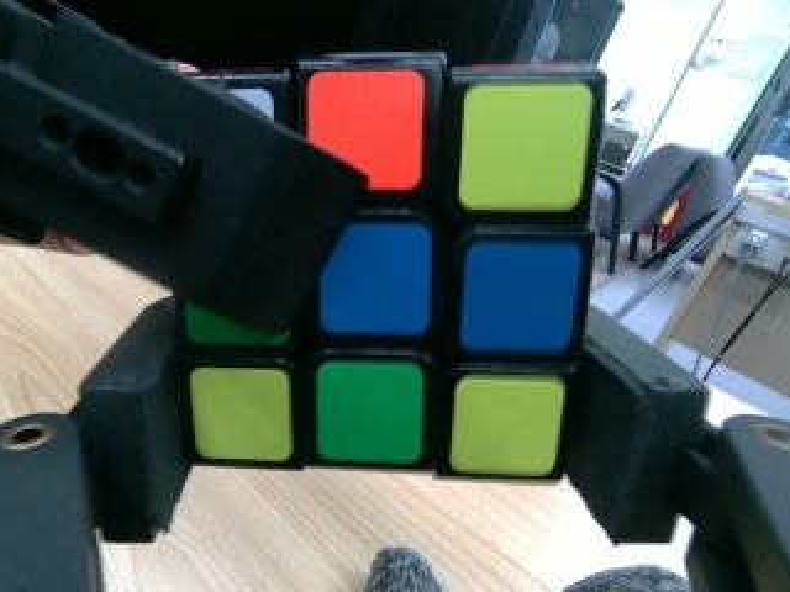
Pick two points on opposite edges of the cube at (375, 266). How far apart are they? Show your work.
Actual size ~ 1.6 cm
Opposite edges: (375, 223), (375, 334)
Size in pixels = 334 - 223 = 111 px
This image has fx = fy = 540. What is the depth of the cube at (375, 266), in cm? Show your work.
Depth = focal length * actual size / size in pixels = 540 * 1.6 / 111 = 7.8 cm
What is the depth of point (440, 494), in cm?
27.1
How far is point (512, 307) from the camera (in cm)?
7.3
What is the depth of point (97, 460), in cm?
6.6
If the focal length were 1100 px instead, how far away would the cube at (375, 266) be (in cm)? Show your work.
Depth = focal length * actual size / size in pixels = 1100 * 1.6 / 111 = 15.9 cm
